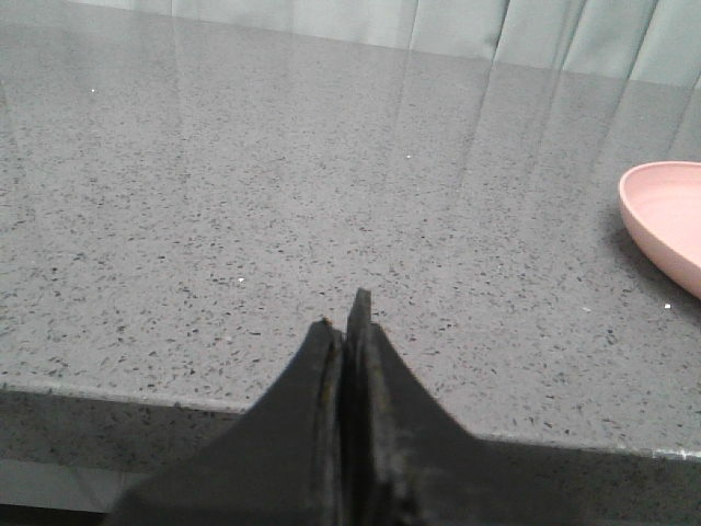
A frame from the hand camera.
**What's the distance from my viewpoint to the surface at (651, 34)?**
712 millimetres

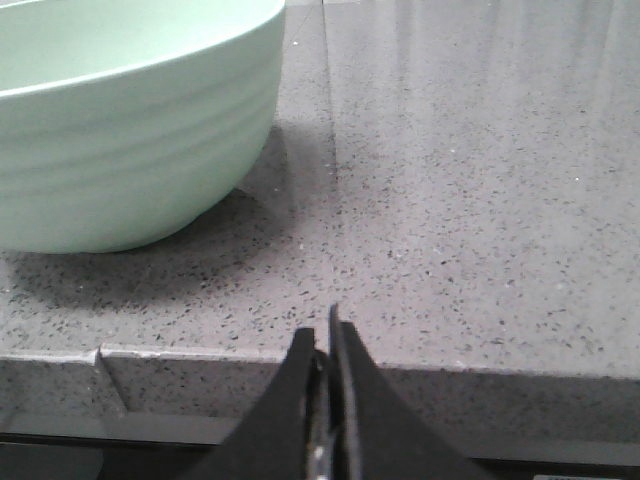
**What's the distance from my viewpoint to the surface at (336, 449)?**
95 millimetres

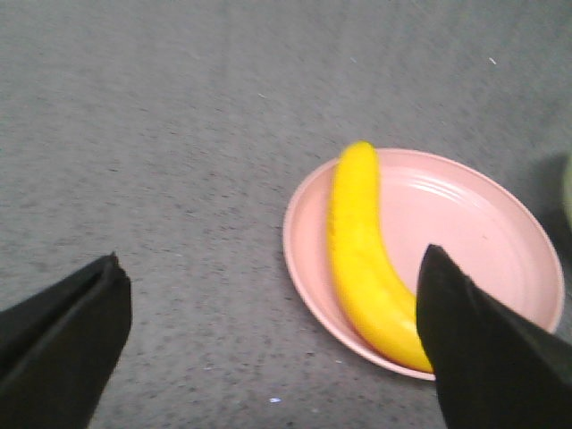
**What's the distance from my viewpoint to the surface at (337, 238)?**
296 millimetres

